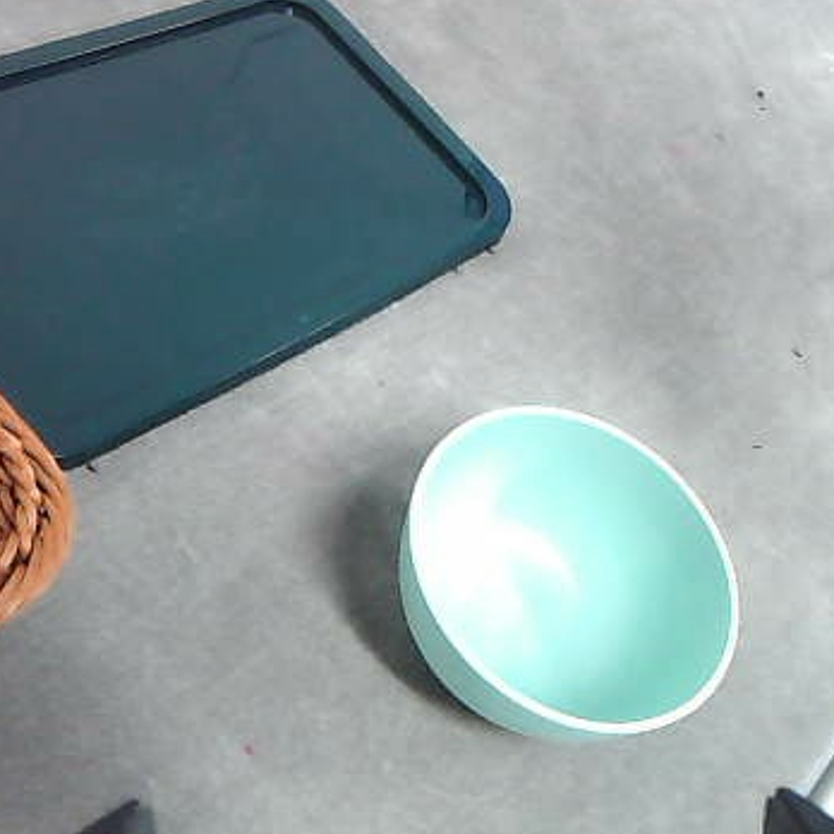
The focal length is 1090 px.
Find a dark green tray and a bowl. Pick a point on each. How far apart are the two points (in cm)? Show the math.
Dark green tray: pixel (140, 209), depth ~ 42.3 cm
Bowl: pixel (566, 573), depth ~ 42.3 cm
Offset across the image ~ 21.7 cm
Depth offset = 42.3 - 42.3 = 0.0 cm
Distance = sqrt(offset across the image**2 + depth offset**2) = sqrt(21.7**2 + 0.0**2) = 21.7 cm
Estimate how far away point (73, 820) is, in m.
0.314
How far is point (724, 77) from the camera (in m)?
0.638
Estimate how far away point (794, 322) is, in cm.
55.4
